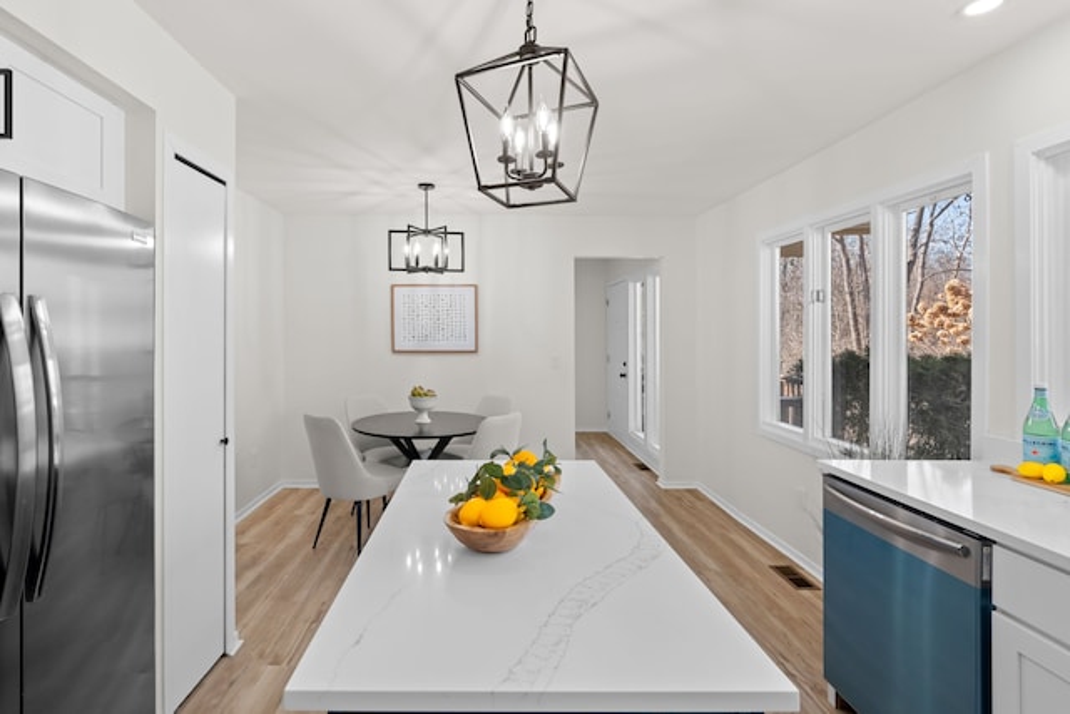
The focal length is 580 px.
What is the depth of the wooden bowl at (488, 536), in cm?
123.5
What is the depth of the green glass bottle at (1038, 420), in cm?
191.2
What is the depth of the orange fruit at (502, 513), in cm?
122.2
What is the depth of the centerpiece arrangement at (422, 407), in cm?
401.6
